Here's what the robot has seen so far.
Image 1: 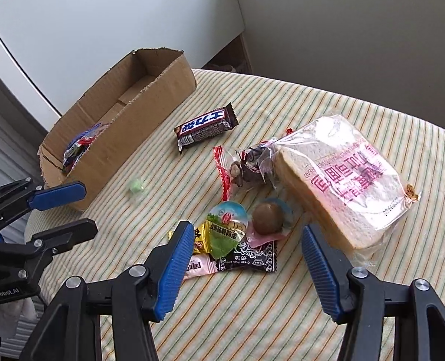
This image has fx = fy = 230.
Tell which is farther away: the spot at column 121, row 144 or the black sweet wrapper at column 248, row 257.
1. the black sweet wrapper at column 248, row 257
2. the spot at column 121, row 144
2. the spot at column 121, row 144
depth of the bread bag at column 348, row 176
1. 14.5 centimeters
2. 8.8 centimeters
1. 14.5 centimeters
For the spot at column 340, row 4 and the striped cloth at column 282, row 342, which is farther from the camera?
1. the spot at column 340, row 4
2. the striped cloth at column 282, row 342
1. the spot at column 340, row 4
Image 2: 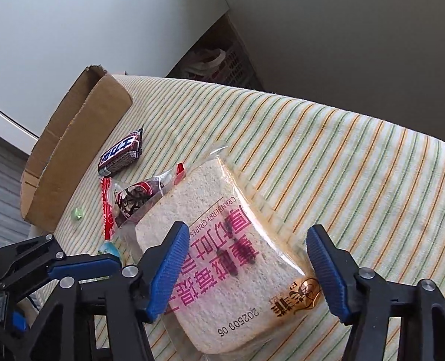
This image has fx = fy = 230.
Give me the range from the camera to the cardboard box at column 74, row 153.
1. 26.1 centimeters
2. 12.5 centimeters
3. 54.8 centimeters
1. 26.1 centimeters
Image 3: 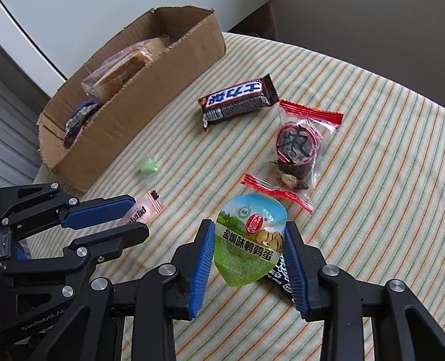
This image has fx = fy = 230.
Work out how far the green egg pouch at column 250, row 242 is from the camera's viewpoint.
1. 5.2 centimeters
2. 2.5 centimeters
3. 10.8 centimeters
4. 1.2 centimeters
3. 10.8 centimeters
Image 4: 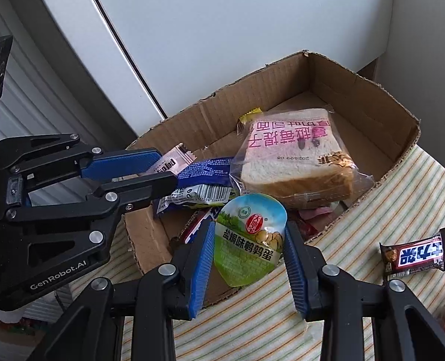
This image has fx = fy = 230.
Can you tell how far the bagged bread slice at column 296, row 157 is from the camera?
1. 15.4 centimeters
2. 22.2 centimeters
1. 15.4 centimeters
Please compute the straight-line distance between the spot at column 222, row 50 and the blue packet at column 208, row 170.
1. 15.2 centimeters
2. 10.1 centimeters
1. 15.2 centimeters
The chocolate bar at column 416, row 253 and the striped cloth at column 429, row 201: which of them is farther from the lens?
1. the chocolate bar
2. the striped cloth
2. the striped cloth
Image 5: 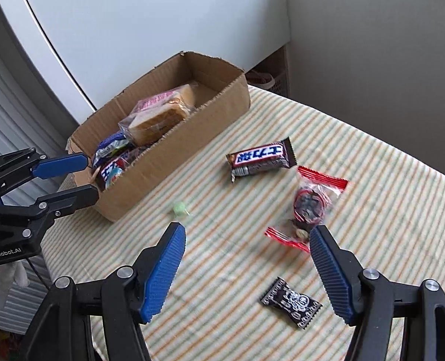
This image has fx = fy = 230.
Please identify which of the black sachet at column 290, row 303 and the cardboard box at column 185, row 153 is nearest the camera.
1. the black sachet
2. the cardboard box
1. the black sachet
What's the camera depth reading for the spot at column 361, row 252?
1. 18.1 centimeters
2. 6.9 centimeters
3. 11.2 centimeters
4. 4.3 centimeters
1. 18.1 centimeters
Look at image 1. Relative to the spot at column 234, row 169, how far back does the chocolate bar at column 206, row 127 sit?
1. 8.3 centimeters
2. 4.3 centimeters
2. 4.3 centimeters
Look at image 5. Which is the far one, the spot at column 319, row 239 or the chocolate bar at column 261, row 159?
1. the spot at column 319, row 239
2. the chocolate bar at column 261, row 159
2. the chocolate bar at column 261, row 159
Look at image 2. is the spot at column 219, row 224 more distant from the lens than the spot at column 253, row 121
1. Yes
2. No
2. No
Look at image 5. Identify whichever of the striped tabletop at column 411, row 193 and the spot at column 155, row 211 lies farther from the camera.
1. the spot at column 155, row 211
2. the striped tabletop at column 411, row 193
1. the spot at column 155, row 211
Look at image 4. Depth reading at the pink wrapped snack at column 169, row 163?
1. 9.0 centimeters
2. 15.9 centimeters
2. 15.9 centimeters
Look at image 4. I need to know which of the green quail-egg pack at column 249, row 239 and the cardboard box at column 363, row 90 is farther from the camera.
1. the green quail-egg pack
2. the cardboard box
2. the cardboard box
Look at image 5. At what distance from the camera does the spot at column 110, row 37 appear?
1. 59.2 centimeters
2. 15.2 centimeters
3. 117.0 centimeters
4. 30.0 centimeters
4. 30.0 centimeters
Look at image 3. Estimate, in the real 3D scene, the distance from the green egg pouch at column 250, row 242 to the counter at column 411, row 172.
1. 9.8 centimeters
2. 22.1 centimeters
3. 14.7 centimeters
3. 14.7 centimeters
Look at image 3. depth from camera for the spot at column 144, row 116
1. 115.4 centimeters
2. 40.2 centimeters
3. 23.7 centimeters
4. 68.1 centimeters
3. 23.7 centimeters
